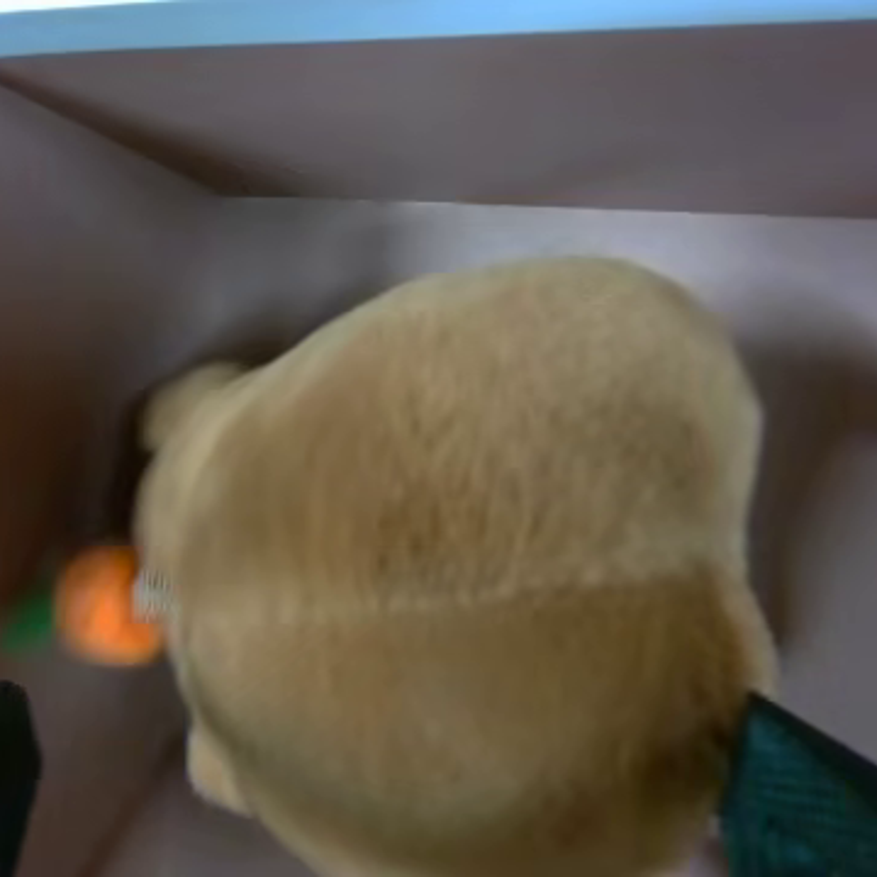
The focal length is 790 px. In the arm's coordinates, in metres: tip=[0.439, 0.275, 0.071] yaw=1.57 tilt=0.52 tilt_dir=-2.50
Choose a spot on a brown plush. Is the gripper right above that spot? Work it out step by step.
Brown plush: at (444, 498)
Where the gripper would land: (368, 725)
Gap right in the image: about 0.009 m
Gap up in the image: about 0.028 m
Image right, in the arm's axes = (cos(yaw), sin(yaw)) = (cos(1.57), sin(1.57)) = (0.001, 1.000)
Image up, in the arm's axes = (-sin(yaw), cos(yaw)) = (-1.000, 0.001)
Move = gap right * image right + gap up * image up = 0.009 * (0.001, 1.000) + 0.028 * (-1.000, 0.001) = (-0.028, 0.009) m
Target = tip + move = (0.439, 0.275) + (-0.028, 0.009) = (0.411, 0.284) m
Length of the move = sqrt((-0.028)^2 + 0.009^2) = 0.029 m
Lined up (within 0.02 m)? 0.029 >= 0.02, so no
